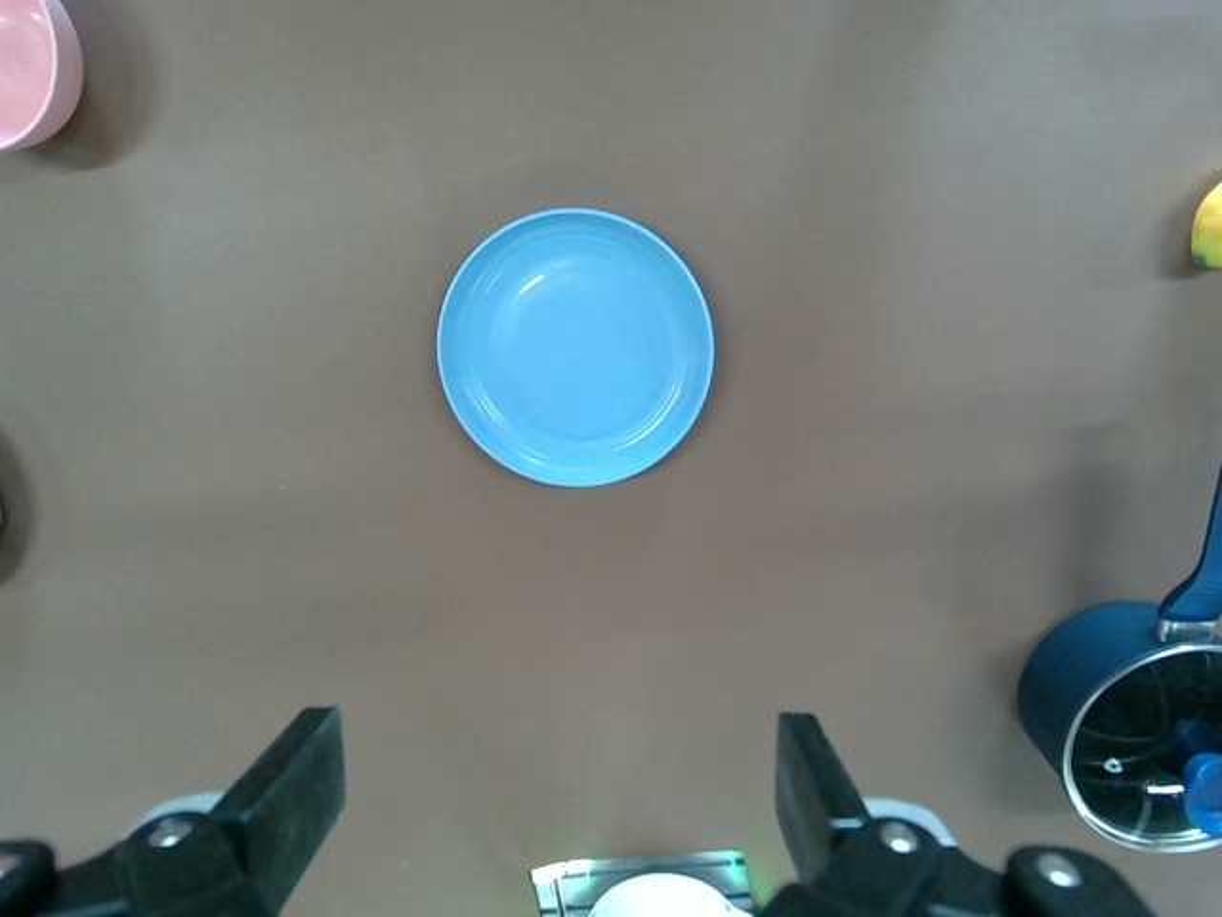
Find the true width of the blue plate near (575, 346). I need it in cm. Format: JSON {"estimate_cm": 20.2}
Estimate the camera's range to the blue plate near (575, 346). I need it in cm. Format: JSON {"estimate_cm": 55.0}
